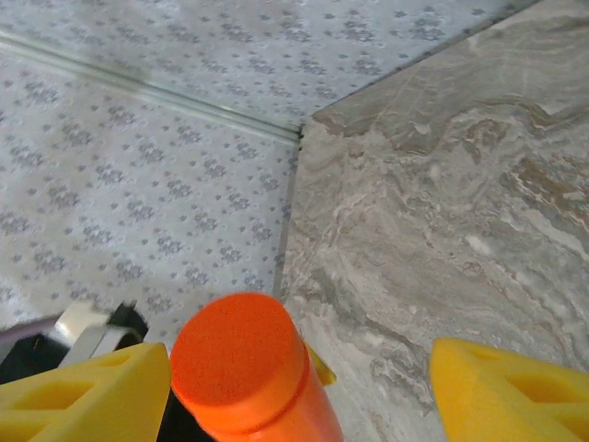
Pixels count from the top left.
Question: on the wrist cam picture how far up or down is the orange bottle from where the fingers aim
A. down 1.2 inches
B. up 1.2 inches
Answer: A. down 1.2 inches

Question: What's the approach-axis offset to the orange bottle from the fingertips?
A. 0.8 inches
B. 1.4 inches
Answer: A. 0.8 inches

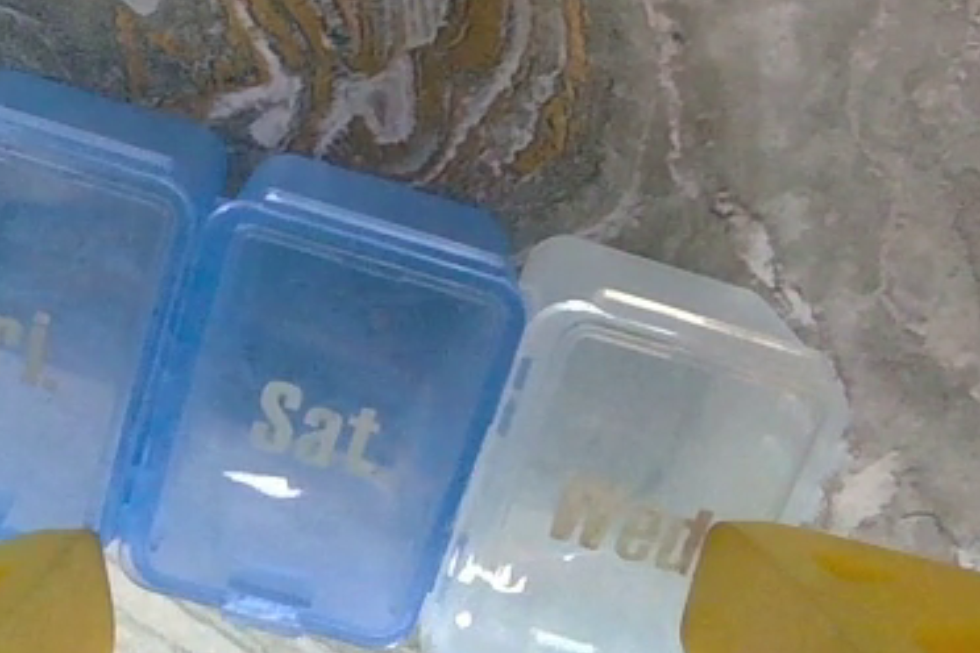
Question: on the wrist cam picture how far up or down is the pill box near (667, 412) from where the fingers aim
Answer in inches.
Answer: up 0.6 inches

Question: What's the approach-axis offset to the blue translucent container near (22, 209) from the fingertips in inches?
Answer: 0.3 inches

